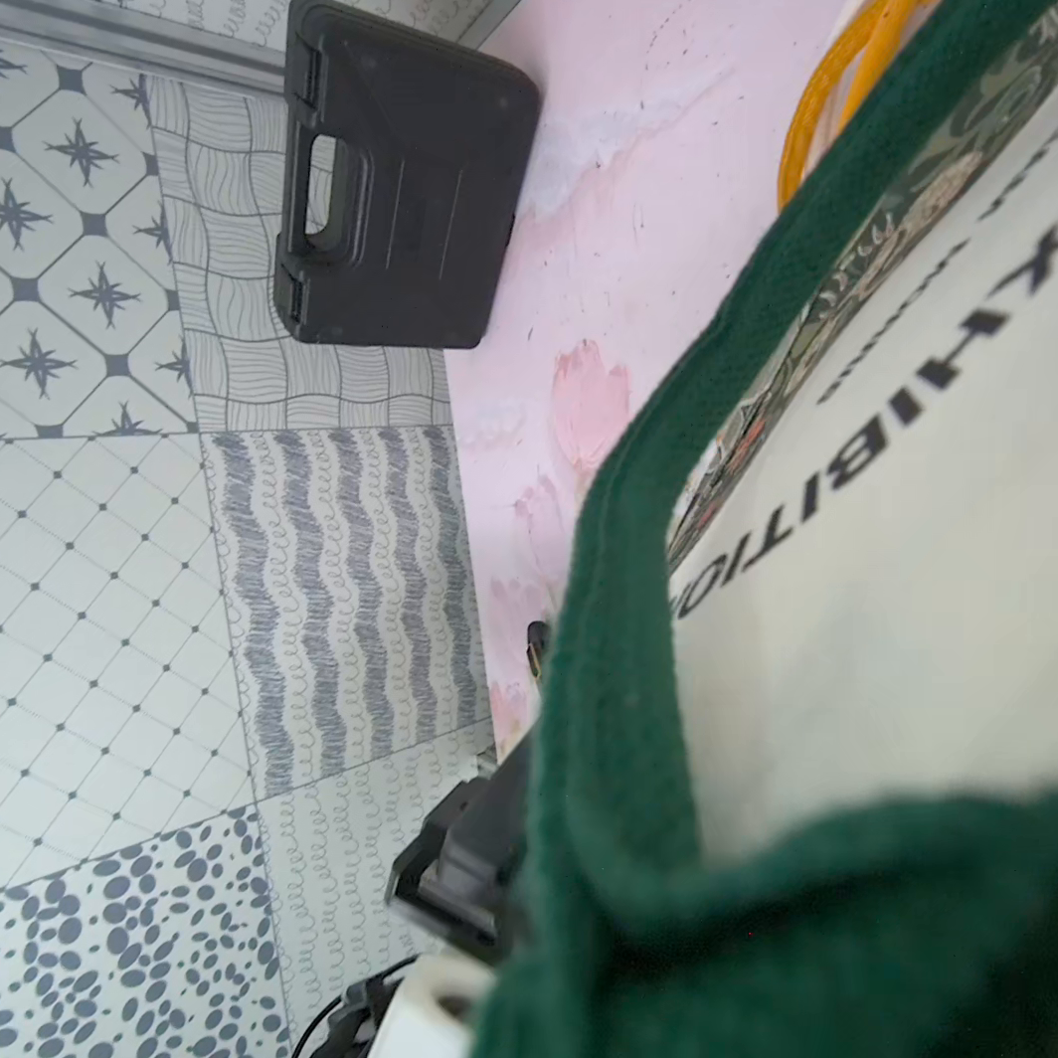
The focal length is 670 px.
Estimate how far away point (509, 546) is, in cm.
72.5
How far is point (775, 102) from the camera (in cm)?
41.2
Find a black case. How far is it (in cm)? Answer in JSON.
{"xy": [425, 110], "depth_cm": 51.2}
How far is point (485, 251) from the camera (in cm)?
62.0
